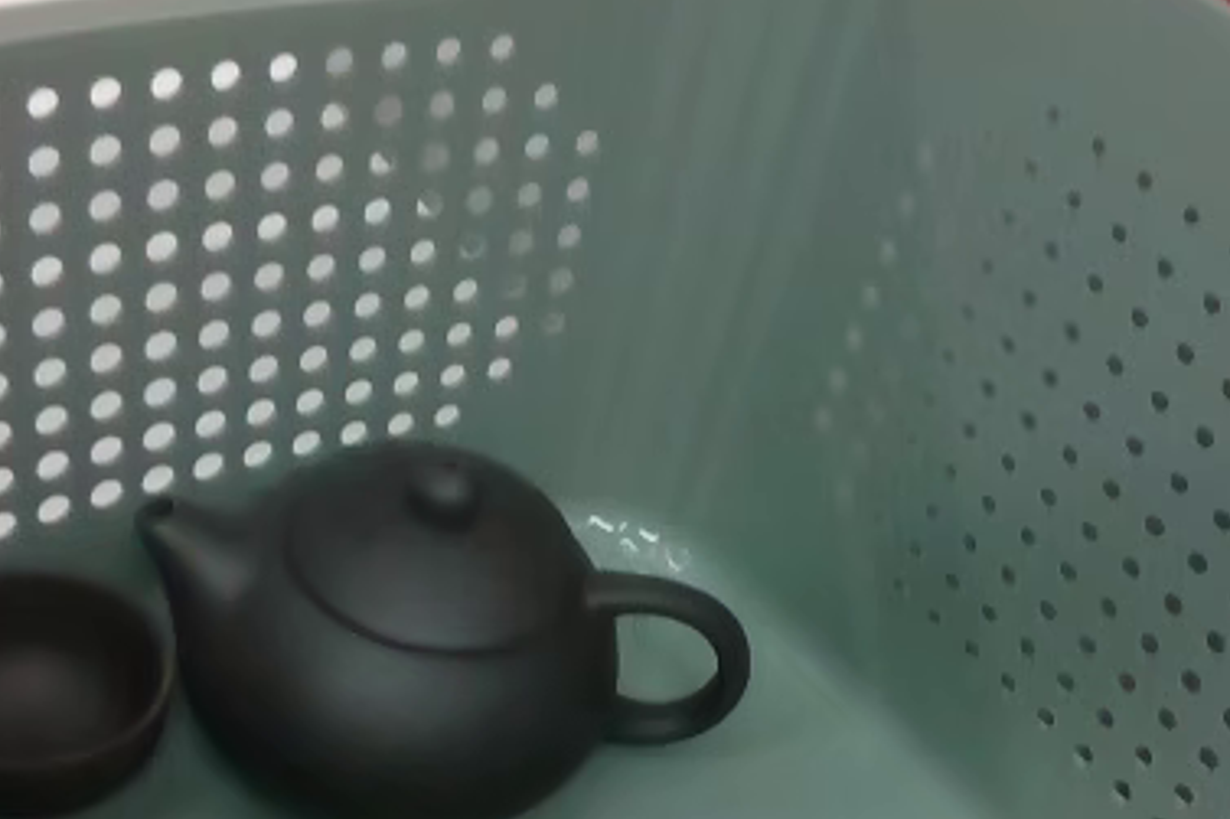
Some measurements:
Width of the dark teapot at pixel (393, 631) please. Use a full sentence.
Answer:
The breadth of the dark teapot at pixel (393, 631) is about 3.5 in.
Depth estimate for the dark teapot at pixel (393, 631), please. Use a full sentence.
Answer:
The scene depth at the dark teapot at pixel (393, 631) is 13.2 in.
